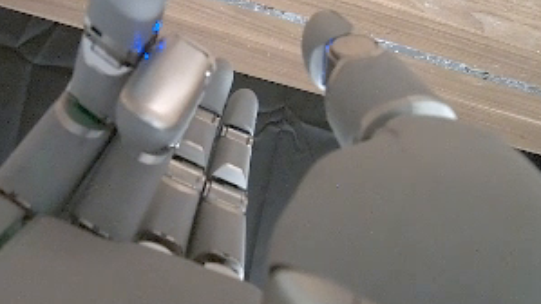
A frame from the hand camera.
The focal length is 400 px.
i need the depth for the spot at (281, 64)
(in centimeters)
55.1
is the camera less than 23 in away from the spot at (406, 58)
yes
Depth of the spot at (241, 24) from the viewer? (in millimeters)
432
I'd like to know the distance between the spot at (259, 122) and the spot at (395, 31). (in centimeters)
30.0
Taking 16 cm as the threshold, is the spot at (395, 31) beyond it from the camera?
yes
